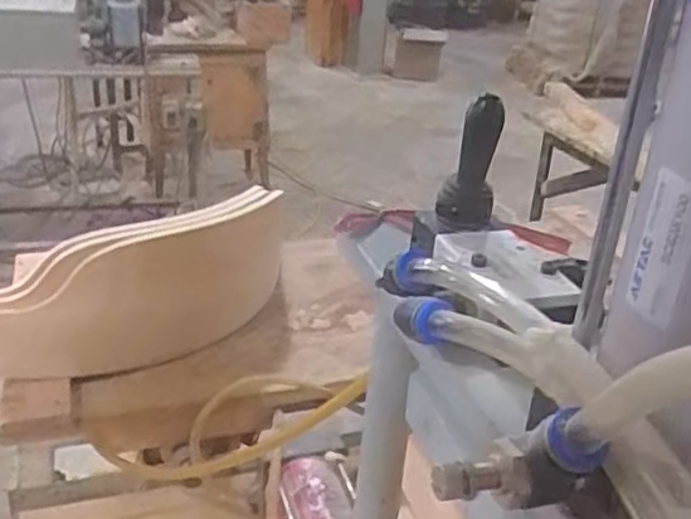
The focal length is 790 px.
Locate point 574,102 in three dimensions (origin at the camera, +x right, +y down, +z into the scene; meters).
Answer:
(0.655, -0.447, 2.266)

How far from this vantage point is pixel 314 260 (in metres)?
1.25

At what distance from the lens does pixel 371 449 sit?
0.50 meters

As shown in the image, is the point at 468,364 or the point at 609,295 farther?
the point at 468,364

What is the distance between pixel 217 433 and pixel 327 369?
0.15 m

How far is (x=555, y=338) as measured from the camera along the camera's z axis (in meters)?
0.25

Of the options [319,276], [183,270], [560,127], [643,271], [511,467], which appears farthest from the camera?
[560,127]

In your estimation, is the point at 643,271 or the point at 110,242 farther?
the point at 110,242

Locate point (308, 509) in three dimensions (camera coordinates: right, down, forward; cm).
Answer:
(-3.6, 24.9, 78.6)

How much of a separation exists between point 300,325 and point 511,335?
82.0cm

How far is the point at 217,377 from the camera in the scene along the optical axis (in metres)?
0.91

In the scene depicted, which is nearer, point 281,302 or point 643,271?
point 643,271

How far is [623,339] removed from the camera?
224 millimetres

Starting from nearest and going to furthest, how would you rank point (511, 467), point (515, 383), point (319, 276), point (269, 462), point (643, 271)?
point (643, 271) → point (511, 467) → point (515, 383) → point (269, 462) → point (319, 276)

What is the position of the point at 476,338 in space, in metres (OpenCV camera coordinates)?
(0.047, 0.028, 0.283)

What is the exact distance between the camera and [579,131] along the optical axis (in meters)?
2.31

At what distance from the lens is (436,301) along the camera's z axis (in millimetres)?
305

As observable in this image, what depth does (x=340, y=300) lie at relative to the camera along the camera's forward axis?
111.7cm

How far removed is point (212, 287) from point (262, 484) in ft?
0.83

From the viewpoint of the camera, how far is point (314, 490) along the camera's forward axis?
31.86 inches

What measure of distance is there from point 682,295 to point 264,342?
0.87m

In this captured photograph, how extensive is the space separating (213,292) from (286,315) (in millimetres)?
137

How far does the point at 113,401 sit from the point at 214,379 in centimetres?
11.3
